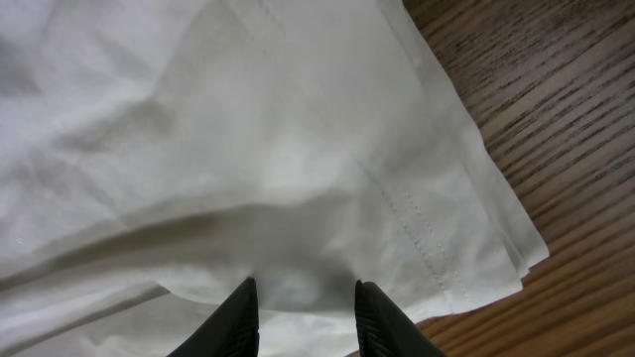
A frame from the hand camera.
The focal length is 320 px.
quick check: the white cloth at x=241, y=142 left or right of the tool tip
left
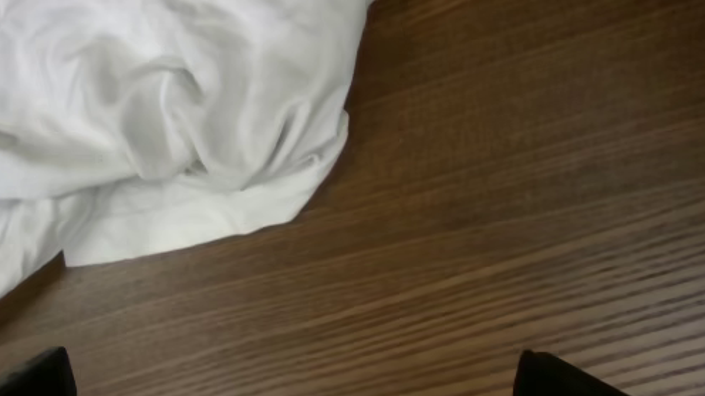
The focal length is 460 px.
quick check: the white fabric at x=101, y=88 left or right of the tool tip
left
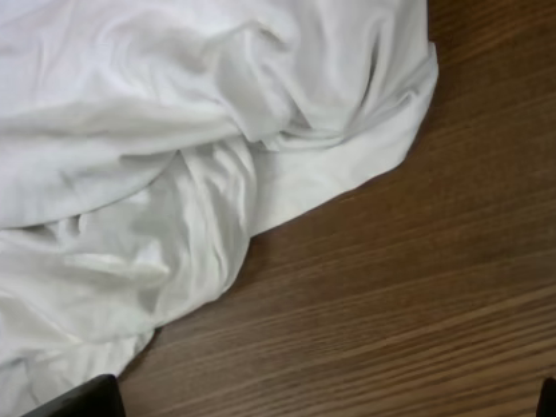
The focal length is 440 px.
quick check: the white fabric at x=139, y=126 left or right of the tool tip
left
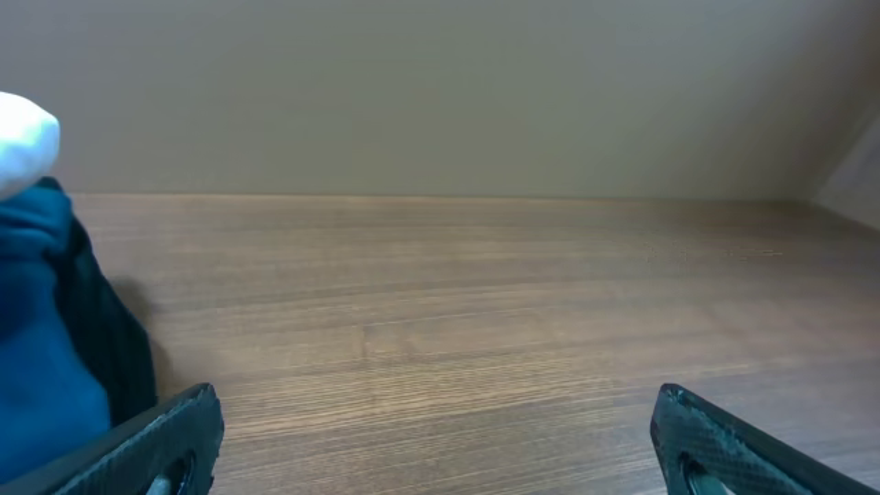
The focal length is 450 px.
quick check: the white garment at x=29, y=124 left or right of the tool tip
left
